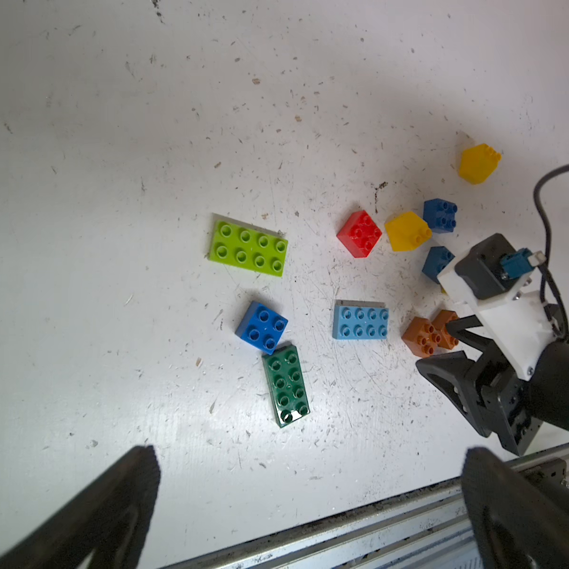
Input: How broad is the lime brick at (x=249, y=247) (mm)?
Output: Somewhere near 32 millimetres.
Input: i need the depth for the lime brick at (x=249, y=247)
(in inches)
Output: Approximately 10.4 inches.
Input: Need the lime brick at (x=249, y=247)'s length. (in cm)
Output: It's 6.3 centimetres long.
